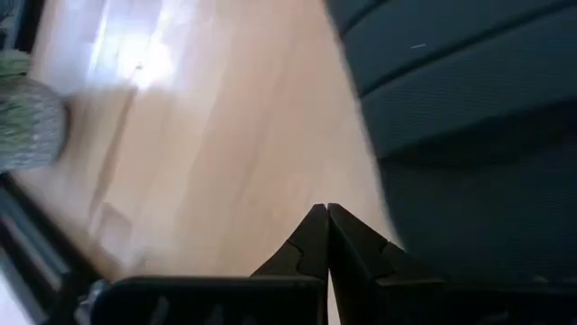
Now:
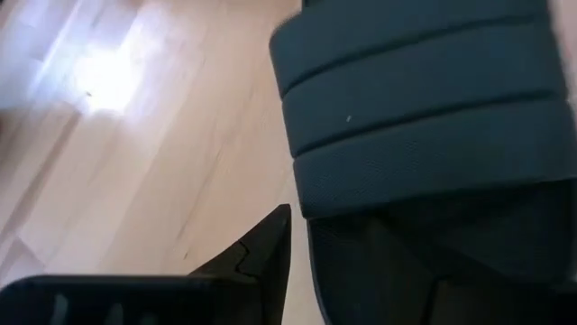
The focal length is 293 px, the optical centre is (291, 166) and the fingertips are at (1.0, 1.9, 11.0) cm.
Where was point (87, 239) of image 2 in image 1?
[163, 197]
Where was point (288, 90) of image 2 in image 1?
[350, 26]
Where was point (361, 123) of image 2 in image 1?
[428, 48]
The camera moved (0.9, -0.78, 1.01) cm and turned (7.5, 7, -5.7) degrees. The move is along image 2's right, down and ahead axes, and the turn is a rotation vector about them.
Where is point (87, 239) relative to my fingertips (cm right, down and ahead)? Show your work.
In image 1: (163, 197)
Lens distortion: small, but the point shifts too little to triangulate reliably
Estimated depth ≈ 19.3 cm
Right of the camera ≈ -13.6 cm
Down from the camera ≈ 4.9 cm
Offset = (right, down, depth) − fingertips = (-13.6, 4.9, 19.3) − (1.0, 1.9, 11.0) = (-14.6, 3.0, 8.3) cm
Between the fingers? no
